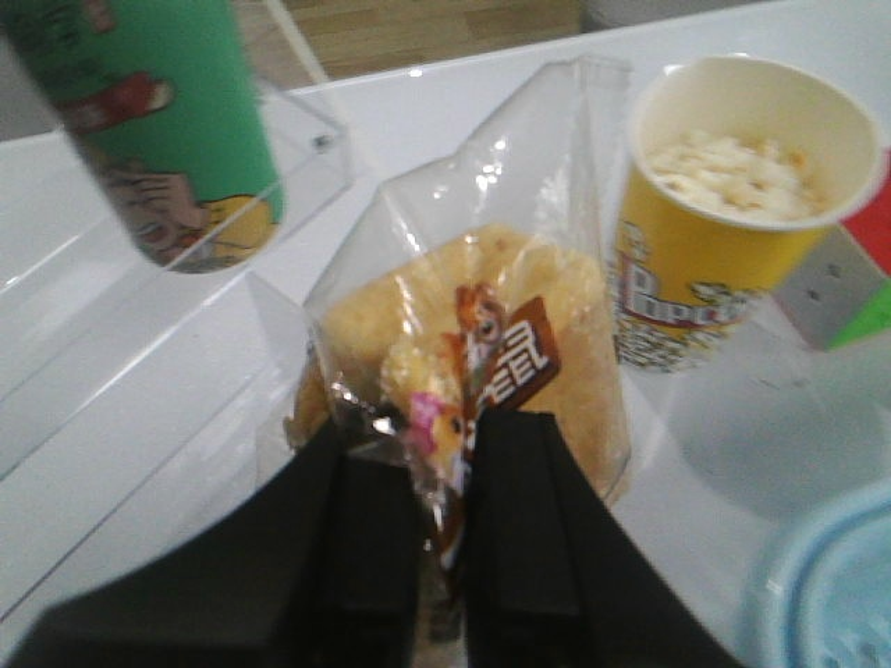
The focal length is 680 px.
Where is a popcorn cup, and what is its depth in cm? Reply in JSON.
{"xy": [694, 265], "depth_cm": 34.1}
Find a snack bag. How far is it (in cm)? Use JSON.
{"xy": [460, 302], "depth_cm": 11.7}
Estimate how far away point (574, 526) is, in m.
0.086
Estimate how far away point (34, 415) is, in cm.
46.1
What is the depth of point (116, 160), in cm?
22.3
